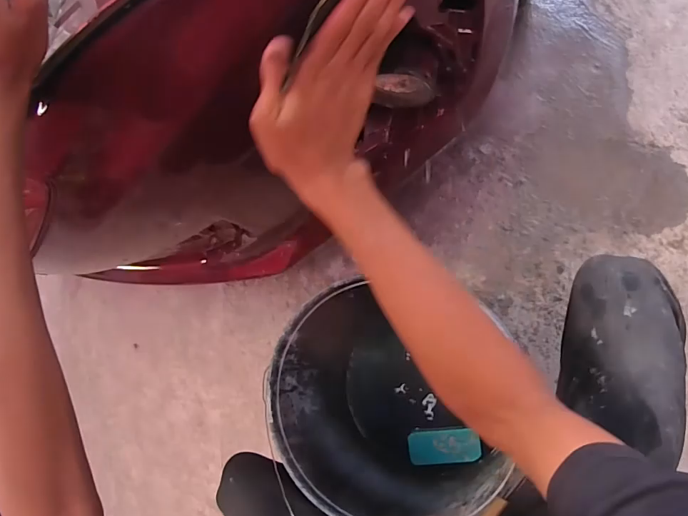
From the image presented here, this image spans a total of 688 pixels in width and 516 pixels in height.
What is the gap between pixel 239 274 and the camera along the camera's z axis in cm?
74.0

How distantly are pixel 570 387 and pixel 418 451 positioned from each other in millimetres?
282

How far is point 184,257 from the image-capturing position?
2.479 ft

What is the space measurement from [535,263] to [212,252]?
0.555m

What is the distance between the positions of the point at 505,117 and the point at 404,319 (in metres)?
0.600

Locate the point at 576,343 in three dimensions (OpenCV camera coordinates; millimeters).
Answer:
(249, 95, 424)

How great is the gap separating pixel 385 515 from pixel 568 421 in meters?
0.313

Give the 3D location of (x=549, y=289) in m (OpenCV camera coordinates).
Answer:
(0.347, 0.055, 0.691)

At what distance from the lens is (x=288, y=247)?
65.1 cm

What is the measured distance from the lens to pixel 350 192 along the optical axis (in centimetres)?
35.5

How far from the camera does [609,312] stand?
1.294ft

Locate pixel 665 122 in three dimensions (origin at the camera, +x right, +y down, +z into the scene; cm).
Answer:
(59.5, -27.5, 64.9)

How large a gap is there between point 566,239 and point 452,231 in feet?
0.696

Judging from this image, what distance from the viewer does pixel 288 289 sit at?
35.46 inches

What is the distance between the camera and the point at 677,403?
0.347m

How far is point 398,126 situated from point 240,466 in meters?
0.480

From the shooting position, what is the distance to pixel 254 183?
1.770ft

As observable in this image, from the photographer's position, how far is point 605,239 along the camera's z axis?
26.47 inches
